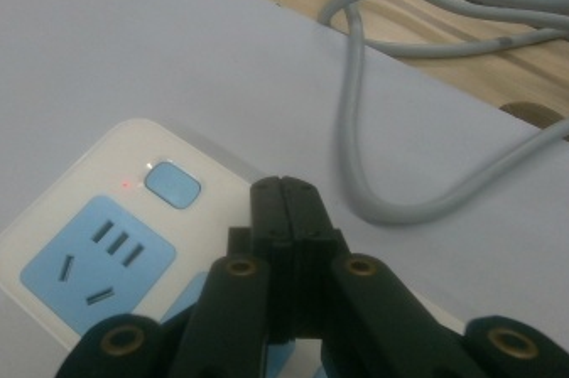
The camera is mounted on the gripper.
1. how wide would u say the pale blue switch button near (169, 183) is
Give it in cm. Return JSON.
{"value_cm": 1.1}
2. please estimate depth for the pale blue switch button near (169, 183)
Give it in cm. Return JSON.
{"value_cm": 12.0}
